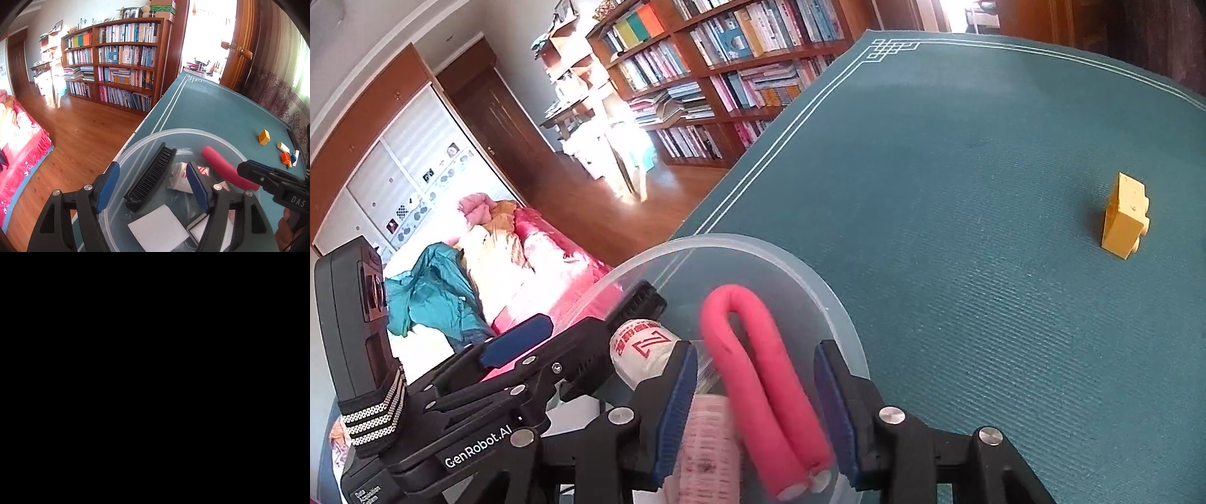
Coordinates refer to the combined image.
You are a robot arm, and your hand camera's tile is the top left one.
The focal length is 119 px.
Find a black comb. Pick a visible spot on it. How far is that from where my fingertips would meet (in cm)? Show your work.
Where the fingertips would meet: at (152, 163), depth: about 13.1 cm
Black comb: at (151, 178), depth: about 14.1 cm
Forward = object depth - fingertip depth = 14.1 - 13.1 = 1.0 cm
Right of the fingertips: about -0.2 cm
Down from the fingertips: about 2.3 cm
Total distance = sqrt(forward^2 + right^2 + down^2) = sqrt(1.0^2 + (-0.2)^2 + 2.3^2) = 2.5 cm
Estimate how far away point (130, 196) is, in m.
0.122
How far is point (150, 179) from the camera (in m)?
0.140
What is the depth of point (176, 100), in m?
0.305
